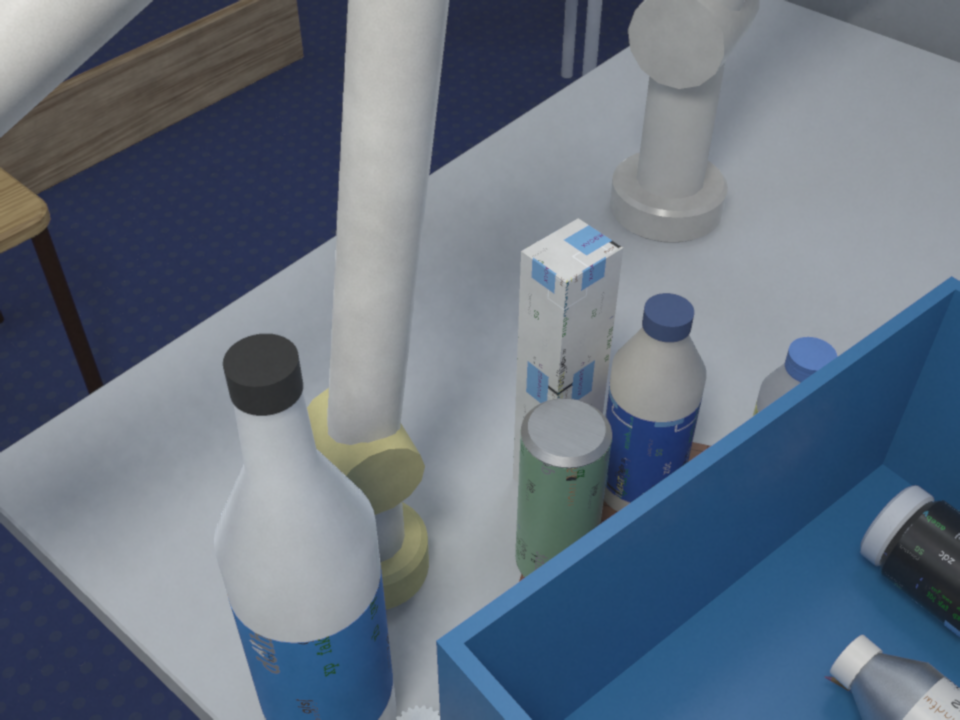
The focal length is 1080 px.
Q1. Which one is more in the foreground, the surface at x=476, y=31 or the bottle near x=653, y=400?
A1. The bottle near x=653, y=400 is nearer the lens.

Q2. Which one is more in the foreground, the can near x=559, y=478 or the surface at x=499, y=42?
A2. The can near x=559, y=478 is nearer the lens.

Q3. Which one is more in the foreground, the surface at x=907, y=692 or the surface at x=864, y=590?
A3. The surface at x=907, y=692 is nearer the lens.

